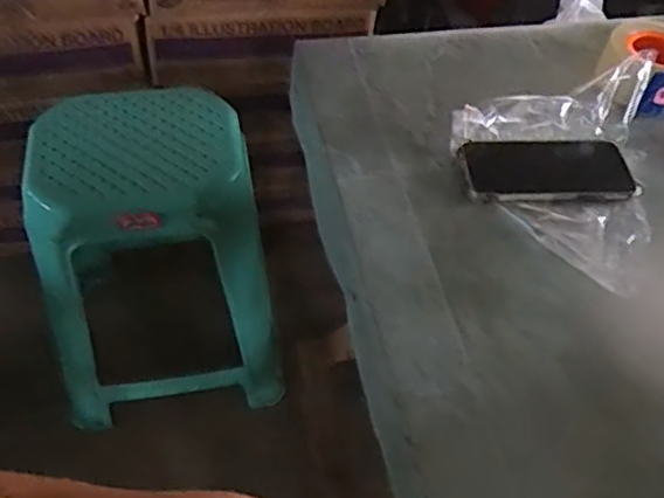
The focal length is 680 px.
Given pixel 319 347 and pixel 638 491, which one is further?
pixel 319 347

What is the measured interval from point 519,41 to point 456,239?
36.2cm

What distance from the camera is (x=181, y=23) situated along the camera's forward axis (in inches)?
47.15

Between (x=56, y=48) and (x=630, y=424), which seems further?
(x=56, y=48)

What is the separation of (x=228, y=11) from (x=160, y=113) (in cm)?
24.0

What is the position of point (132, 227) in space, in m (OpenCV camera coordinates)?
(-0.312, -0.034, 1.057)

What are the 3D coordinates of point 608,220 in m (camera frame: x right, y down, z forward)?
(0.264, -0.027, 0.645)

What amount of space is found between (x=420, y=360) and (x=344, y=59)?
0.391 metres

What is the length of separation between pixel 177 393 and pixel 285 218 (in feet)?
1.468

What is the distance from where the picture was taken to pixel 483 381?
1.704ft

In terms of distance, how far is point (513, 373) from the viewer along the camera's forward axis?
1.734ft

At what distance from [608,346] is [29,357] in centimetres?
177.0

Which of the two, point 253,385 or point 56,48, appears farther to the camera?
point 253,385

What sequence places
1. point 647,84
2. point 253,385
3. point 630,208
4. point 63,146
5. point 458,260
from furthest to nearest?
1. point 253,385
2. point 63,146
3. point 647,84
4. point 630,208
5. point 458,260

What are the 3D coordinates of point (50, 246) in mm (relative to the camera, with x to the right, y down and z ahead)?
(-464, -5, 1116)

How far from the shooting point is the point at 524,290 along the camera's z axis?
583 millimetres

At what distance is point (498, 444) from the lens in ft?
1.607

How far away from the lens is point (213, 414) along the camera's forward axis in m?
1.429

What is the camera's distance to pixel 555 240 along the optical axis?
621 mm

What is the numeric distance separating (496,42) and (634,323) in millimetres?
421

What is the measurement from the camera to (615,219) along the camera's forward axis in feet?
2.129

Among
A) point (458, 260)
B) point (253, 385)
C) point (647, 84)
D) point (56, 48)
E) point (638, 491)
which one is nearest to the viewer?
point (638, 491)

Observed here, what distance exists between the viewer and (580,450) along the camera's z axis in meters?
0.494
